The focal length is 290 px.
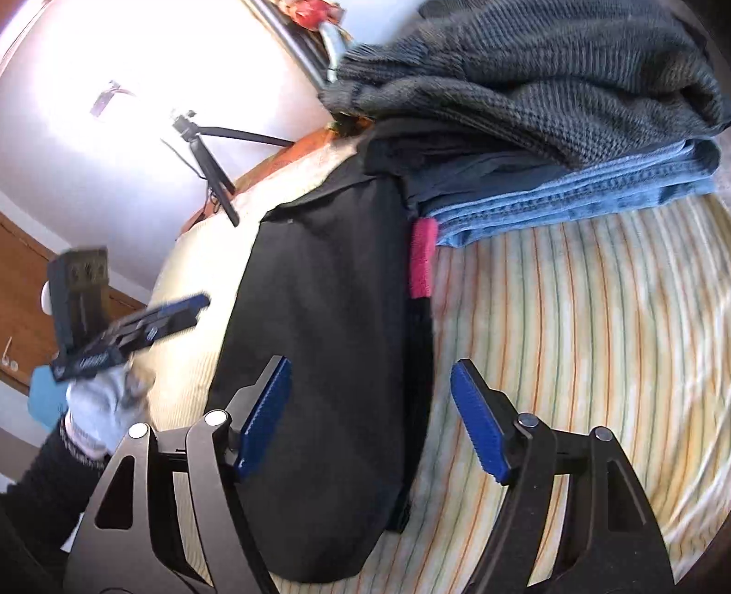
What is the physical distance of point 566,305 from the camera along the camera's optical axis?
0.12m

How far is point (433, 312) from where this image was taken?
15.9cm

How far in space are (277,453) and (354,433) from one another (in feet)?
0.19

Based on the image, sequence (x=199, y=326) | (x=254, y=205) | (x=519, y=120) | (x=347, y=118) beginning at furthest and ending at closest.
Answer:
(x=254, y=205)
(x=199, y=326)
(x=347, y=118)
(x=519, y=120)

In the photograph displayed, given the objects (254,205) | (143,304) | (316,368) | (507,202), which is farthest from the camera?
(143,304)

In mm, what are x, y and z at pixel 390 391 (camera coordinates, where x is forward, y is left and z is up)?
(129, -11, -44)

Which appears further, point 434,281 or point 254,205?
point 254,205

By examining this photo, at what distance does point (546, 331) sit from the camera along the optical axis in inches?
4.62

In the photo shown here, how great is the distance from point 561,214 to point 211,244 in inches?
18.21

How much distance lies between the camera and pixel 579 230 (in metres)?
0.12

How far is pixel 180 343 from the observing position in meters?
0.35

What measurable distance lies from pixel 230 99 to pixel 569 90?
0.46 m

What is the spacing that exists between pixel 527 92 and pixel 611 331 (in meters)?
0.11

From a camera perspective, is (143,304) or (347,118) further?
(143,304)

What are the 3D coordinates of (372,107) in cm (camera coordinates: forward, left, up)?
(12.3, -0.3, 9.6)

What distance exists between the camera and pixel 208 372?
27.2 cm

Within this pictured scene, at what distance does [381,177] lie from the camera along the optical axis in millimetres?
142

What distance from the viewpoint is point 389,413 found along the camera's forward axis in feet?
0.41

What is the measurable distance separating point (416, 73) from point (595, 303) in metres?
0.14

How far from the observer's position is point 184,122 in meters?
0.31

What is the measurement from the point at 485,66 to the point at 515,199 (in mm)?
74

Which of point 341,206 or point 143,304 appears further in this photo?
point 143,304

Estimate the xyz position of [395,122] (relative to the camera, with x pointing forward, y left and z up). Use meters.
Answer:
(0.117, -0.014, 0.082)
